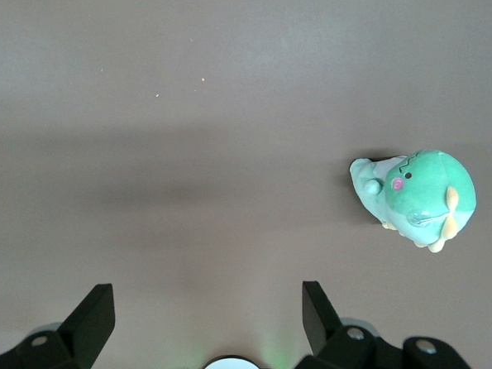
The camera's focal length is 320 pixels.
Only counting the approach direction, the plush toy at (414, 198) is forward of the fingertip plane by 236 mm.
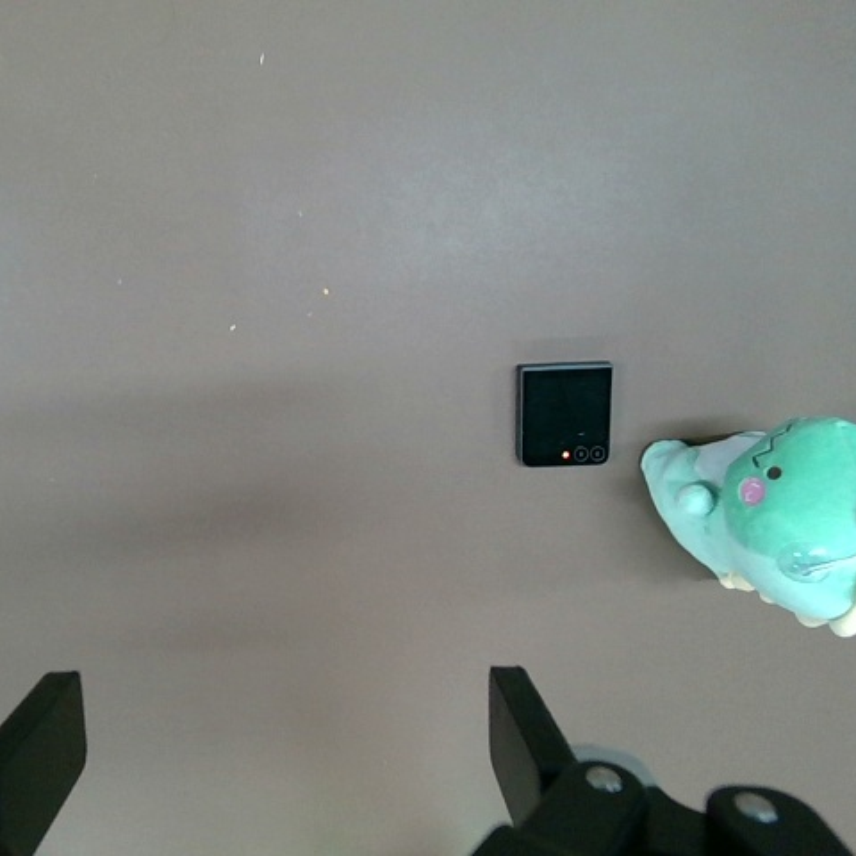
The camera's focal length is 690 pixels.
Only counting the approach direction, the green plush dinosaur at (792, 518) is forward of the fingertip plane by 239 mm.
